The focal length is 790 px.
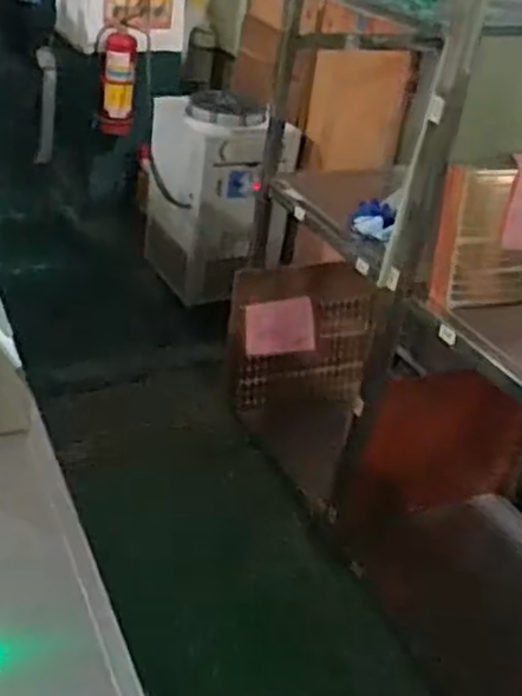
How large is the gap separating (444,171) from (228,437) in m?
1.28

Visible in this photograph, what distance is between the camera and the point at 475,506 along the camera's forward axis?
232.5 centimetres

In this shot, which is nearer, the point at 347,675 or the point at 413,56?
the point at 347,675

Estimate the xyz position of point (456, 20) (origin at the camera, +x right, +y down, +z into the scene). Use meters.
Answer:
(0.339, -0.574, 1.440)

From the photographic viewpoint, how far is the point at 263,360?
95.15 inches

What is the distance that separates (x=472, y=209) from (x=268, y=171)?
2.061 ft

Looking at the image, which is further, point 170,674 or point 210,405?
point 210,405

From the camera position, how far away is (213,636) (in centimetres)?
184.0

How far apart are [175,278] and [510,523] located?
4.694ft

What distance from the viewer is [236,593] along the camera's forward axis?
188.3cm

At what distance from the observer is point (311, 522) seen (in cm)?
213.8

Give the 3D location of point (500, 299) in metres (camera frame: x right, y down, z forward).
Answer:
(0.522, -0.105, 1.791)

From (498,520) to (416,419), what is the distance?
38.7cm

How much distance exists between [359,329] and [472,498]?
0.64 metres

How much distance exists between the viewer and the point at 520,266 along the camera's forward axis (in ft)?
5.72

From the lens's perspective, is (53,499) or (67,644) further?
(53,499)

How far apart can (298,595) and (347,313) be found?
99.5 centimetres

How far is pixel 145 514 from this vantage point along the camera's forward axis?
2.65 meters

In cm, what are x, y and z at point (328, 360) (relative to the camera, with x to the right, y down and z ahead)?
(21.4, 4.3, 257.4)

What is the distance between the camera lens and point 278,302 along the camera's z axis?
93.81 inches

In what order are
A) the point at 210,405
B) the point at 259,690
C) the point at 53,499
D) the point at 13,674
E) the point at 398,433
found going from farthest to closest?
the point at 210,405 > the point at 398,433 > the point at 259,690 > the point at 53,499 > the point at 13,674

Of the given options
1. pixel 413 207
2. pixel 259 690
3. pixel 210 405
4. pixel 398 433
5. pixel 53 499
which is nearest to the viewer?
pixel 53 499

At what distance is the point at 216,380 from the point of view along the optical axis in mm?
2598
